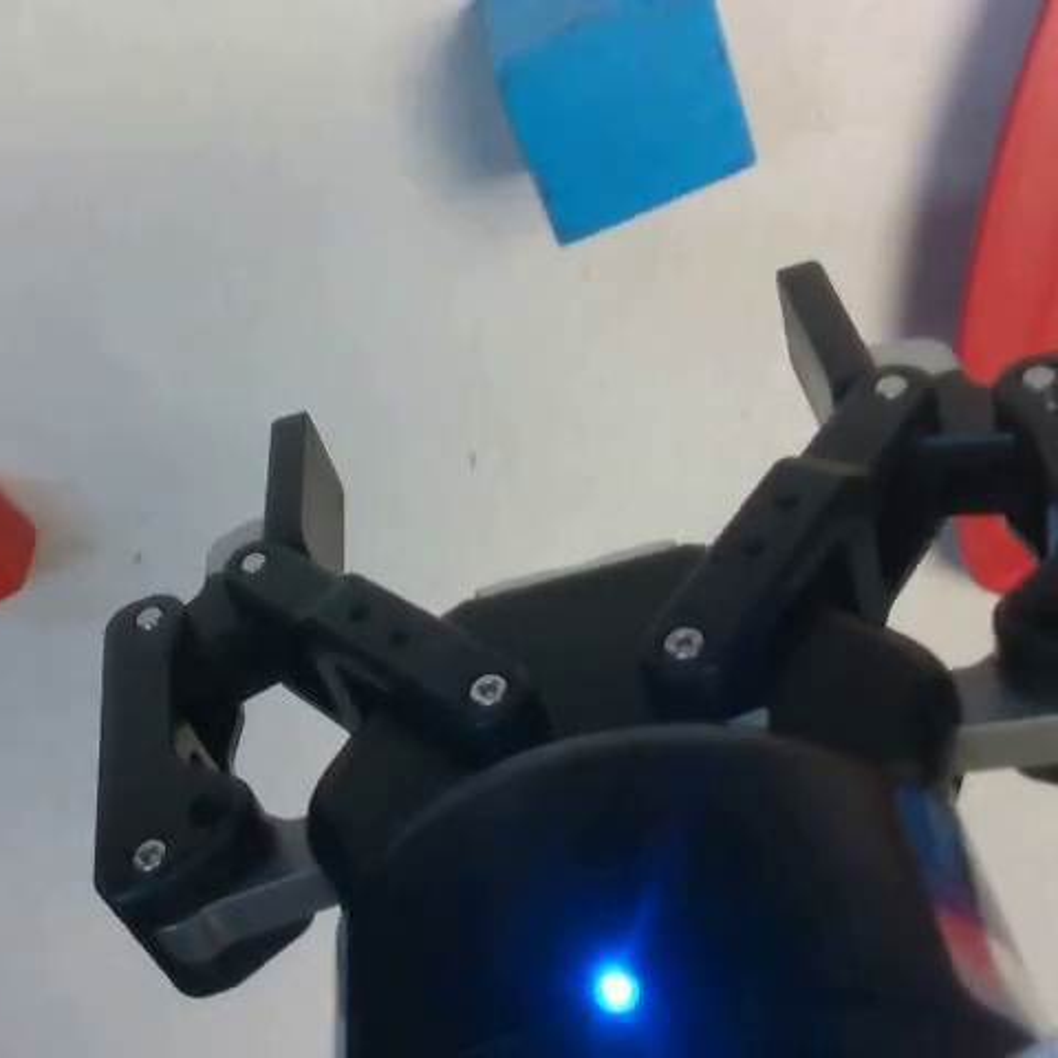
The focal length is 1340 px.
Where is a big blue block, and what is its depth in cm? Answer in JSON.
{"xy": [618, 100], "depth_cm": 30.2}
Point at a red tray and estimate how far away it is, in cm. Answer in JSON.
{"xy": [1010, 285], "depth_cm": 36.2}
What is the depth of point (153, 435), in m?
0.414
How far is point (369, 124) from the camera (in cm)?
35.9
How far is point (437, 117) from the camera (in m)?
0.359
